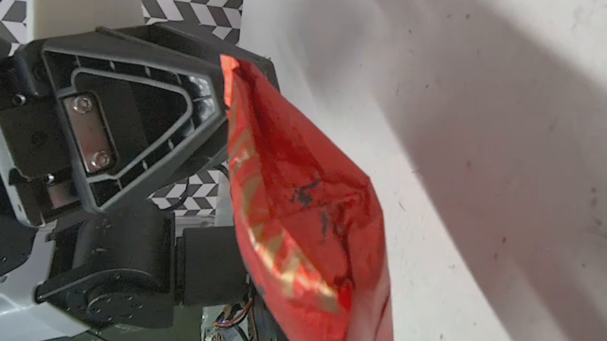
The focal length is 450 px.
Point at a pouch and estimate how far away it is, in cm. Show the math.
Position in the image: (293, 206)
Opposite edges: (236, 232), (382, 210)
Size in the image = √((382 − 236)² + (232 − 210)²) = 148 px
Physical size ≈ 3.3 cm
Distance from the camera = focal length × physical size / size in the image = 450 × 3.3 / 148 = 10.0 cm
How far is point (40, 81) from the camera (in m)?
0.183
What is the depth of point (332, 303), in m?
0.086
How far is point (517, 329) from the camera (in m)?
0.115
